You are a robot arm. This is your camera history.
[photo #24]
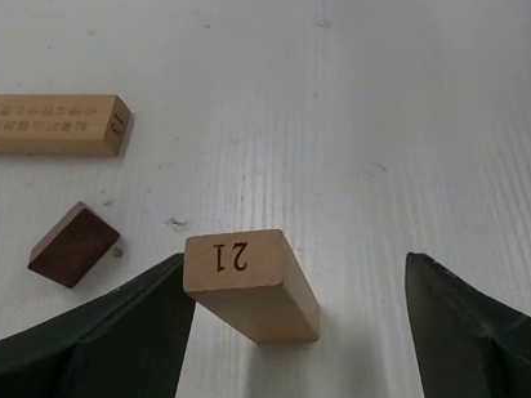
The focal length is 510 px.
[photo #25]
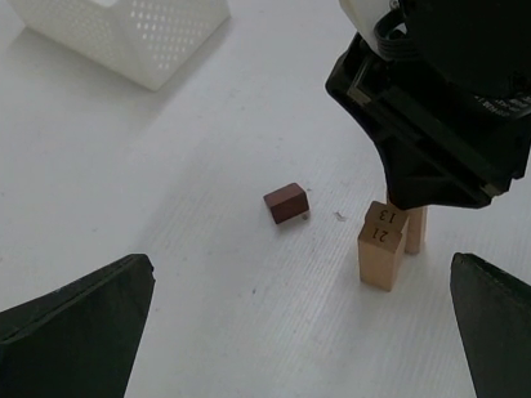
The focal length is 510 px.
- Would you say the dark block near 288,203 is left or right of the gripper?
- Left.
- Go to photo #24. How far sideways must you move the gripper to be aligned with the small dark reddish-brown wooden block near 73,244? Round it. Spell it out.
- Three inches to the left.
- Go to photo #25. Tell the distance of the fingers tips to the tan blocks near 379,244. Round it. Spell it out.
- Six inches.
